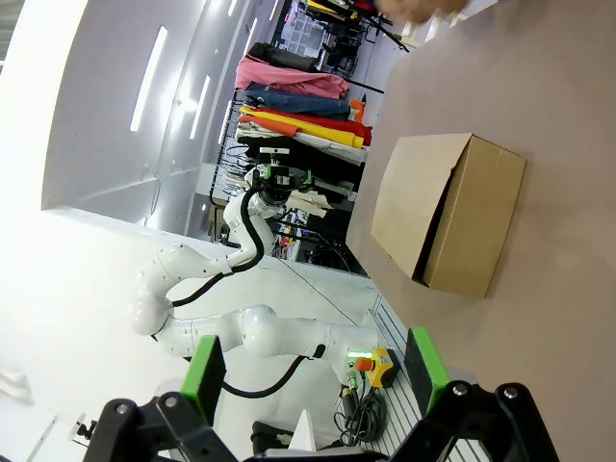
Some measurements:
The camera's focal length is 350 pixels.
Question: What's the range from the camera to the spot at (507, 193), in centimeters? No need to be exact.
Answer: approximately 36 cm

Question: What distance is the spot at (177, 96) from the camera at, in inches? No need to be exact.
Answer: approximately 160 in

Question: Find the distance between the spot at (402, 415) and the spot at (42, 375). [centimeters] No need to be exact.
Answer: approximately 257 cm

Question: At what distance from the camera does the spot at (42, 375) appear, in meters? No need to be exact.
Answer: approximately 1.91 m

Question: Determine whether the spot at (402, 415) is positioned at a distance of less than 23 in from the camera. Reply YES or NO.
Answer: NO

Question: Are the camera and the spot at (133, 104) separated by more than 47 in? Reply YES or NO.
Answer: YES

